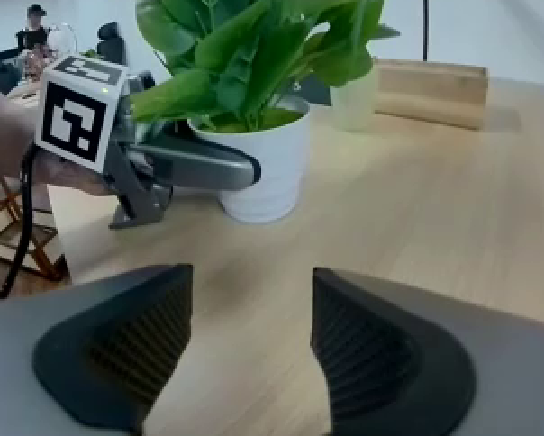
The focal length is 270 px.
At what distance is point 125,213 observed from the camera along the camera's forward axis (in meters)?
0.26

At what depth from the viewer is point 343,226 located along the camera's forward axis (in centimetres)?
23.7

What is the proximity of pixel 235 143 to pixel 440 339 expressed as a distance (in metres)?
0.17

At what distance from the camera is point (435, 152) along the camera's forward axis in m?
0.31

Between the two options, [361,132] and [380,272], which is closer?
[380,272]

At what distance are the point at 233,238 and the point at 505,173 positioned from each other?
0.30 metres

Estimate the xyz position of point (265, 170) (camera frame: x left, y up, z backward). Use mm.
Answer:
(5, 37, -212)

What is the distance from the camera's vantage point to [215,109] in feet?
0.60

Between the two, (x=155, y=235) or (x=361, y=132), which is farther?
(x=361, y=132)

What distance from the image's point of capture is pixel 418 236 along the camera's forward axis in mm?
216

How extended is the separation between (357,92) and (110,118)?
313 millimetres

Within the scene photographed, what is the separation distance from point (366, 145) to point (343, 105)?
0.07 meters

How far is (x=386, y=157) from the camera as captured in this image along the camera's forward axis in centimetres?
31.6

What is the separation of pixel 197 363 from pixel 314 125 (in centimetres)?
36.8

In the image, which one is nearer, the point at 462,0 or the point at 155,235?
the point at 155,235

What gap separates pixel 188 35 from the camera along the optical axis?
0.503ft

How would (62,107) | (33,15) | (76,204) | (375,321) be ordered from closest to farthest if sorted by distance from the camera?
(375,321), (62,107), (76,204), (33,15)

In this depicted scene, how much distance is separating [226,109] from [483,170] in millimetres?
291

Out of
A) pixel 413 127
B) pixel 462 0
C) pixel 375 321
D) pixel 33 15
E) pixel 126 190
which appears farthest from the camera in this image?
pixel 33 15

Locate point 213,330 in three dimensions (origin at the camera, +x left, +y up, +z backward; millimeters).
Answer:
(36, -74, -176)

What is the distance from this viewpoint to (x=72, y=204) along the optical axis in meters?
0.30

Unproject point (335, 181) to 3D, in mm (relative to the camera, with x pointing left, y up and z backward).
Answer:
(-69, 38, -292)

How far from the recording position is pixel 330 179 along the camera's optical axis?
294 mm
